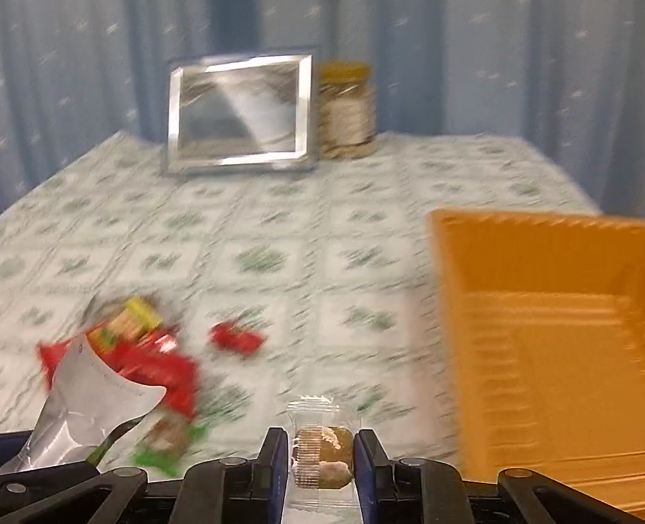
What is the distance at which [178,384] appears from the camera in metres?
0.28

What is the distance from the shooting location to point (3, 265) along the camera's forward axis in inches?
18.69

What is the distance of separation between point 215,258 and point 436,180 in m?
0.30

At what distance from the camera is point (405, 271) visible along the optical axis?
41.3 centimetres

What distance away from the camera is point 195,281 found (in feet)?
1.37

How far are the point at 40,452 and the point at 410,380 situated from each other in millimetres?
223

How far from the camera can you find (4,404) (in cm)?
28.9

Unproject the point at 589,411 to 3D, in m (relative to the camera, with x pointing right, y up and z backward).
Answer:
(0.172, -0.090, -0.264)

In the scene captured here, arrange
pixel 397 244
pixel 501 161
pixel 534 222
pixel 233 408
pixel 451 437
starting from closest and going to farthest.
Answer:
pixel 451 437 → pixel 233 408 → pixel 534 222 → pixel 397 244 → pixel 501 161

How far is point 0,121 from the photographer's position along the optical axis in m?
0.84

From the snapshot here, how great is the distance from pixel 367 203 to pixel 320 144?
18.9 centimetres

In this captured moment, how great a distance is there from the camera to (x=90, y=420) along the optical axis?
0.17 metres

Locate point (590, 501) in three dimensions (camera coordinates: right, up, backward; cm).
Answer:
(4.9, -4.1, -6.9)

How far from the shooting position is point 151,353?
0.29 meters

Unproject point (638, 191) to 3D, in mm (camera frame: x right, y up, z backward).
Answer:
(637, 165, -820)

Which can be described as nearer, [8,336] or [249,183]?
[8,336]

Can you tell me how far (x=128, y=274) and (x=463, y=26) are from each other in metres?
0.68

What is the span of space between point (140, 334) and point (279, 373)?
108 mm

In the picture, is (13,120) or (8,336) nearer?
(8,336)

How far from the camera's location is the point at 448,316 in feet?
0.85

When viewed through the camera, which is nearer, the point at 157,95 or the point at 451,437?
the point at 451,437

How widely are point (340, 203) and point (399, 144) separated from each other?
0.26 metres

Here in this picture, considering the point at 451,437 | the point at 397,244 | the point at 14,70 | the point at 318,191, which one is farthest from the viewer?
the point at 14,70
